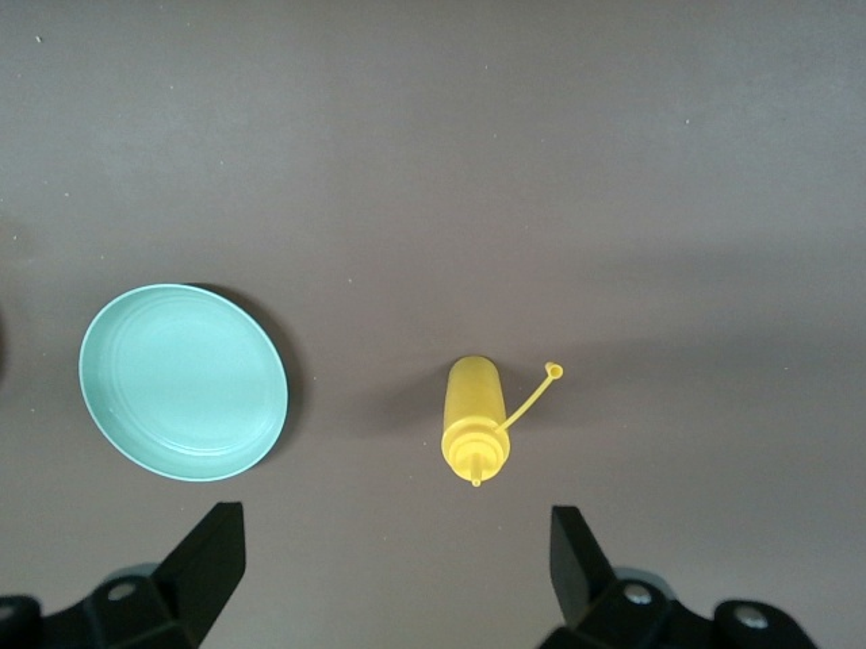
how much left or right till im lined up with the yellow squeeze bottle
A. 40 millimetres right B. 40 millimetres left
A.
what depth is the yellow squeeze bottle at
A. 162 millimetres B. 353 millimetres C. 110 millimetres D. 239 millimetres
B.
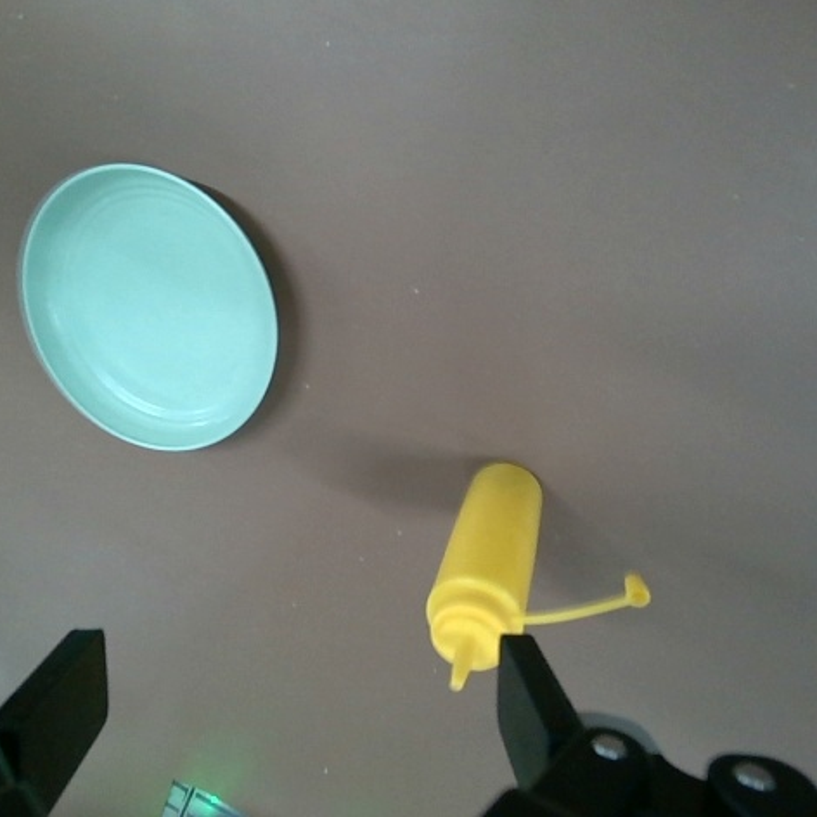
how much left or right till im lined up with the yellow squeeze bottle
A. 71 millimetres right B. 71 millimetres left
A.
what depth is the yellow squeeze bottle at
A. 468 millimetres B. 315 millimetres C. 697 millimetres
B.
